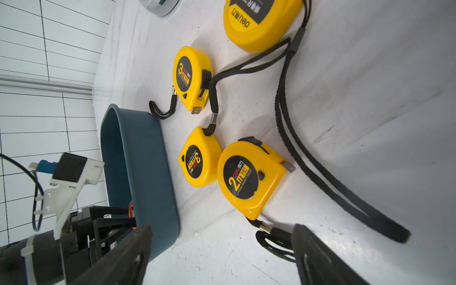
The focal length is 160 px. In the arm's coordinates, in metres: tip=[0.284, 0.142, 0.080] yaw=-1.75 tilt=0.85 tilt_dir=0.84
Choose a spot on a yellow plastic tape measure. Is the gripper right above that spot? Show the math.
Yellow plastic tape measure: at (257, 21)
Where the gripper would land: (261, 208)
Offset right in the image ≈ 0.000 m
Offset up in the image ≈ 0.130 m
Image right, in the arm's axes = (cos(yaw), sin(yaw)) = (cos(-1.75), sin(-1.75)) = (-0.178, -0.984)
Image up, in the arm's axes = (-sin(yaw), cos(yaw)) = (0.984, -0.178)
Move = offset right * image right + offset up * image up = 0.000 * (-0.178, -0.984) + 0.130 * (0.984, -0.178) = (0.128, -0.023) m
Target = tip + move = (0.284, 0.142) + (0.128, -0.023) = (0.412, 0.119) m
Length of the move = sqrt(0.128^2 + (-0.023)^2) = 0.130 m
Lined up (within 0.02 m)? 0.130 >= 0.02, so no
